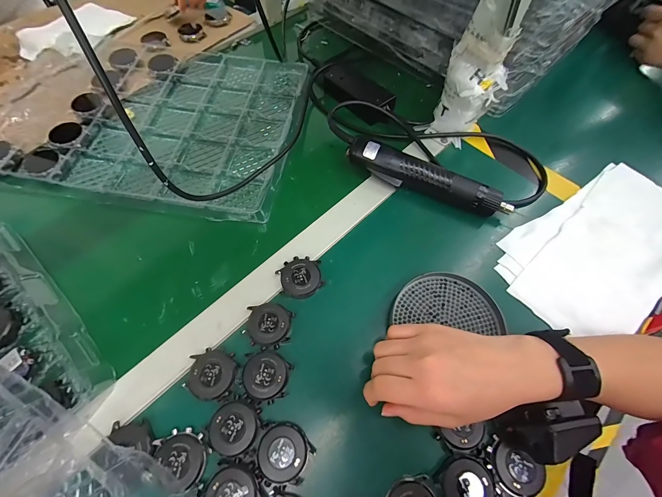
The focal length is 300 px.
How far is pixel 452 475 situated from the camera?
0.848 ft

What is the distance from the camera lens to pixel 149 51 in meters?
0.521

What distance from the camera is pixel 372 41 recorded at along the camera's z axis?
55.2 cm

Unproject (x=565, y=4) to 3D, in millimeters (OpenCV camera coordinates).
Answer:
(279, -290, 359)

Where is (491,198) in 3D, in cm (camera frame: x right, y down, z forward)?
(19.5, -6.1, 36.8)

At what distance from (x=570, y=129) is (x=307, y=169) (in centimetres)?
61.7

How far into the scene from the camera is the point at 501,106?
46.2 centimetres

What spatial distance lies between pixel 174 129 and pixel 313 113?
0.703 feet

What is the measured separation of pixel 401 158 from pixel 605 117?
1.661ft

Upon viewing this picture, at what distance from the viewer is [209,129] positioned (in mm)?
461

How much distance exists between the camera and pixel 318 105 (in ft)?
1.667

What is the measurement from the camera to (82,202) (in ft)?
1.336

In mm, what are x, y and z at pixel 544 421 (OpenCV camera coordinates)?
(172, 140, 244)

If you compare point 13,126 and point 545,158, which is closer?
point 13,126

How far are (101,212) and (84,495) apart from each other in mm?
315

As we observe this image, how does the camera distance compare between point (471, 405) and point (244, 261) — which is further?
point (244, 261)

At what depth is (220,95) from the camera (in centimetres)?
49.7

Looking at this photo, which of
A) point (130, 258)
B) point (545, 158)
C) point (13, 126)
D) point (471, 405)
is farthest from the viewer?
point (545, 158)

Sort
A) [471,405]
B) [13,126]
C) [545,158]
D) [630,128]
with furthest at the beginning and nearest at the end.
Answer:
[545,158], [630,128], [13,126], [471,405]

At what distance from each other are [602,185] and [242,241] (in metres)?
0.471

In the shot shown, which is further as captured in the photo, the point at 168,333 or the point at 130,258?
the point at 130,258

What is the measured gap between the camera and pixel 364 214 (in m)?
0.383

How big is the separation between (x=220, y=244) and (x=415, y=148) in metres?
0.304
